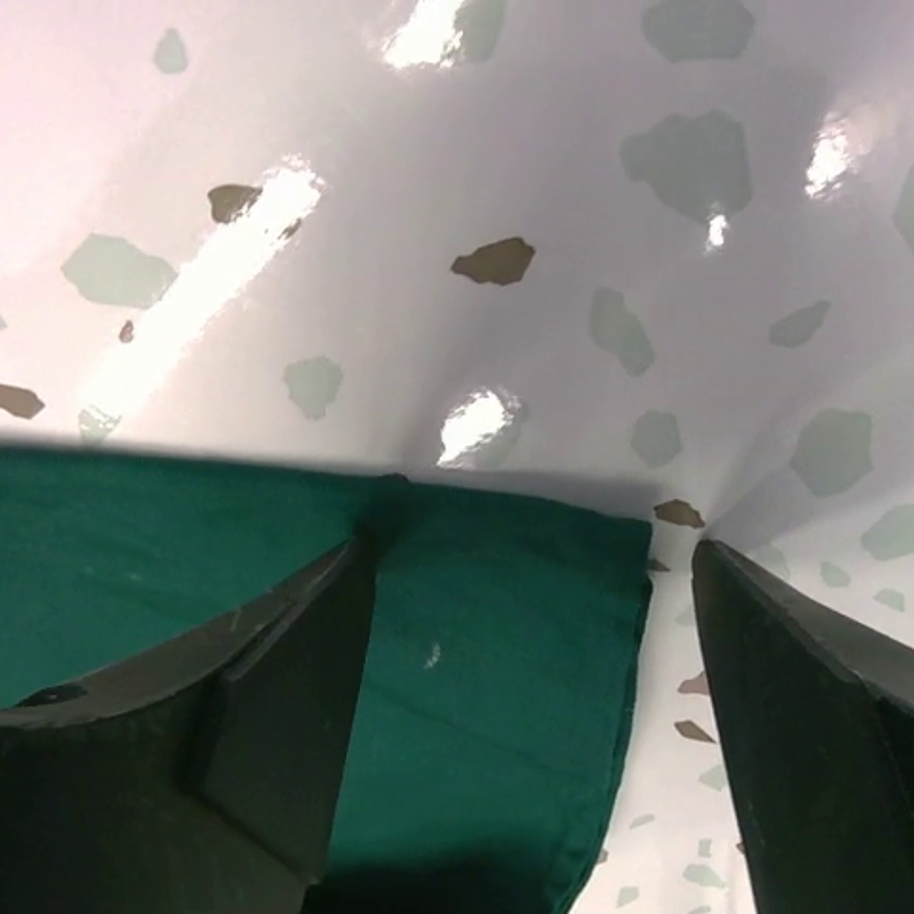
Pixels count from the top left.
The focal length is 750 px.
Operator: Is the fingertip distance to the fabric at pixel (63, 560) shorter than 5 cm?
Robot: No
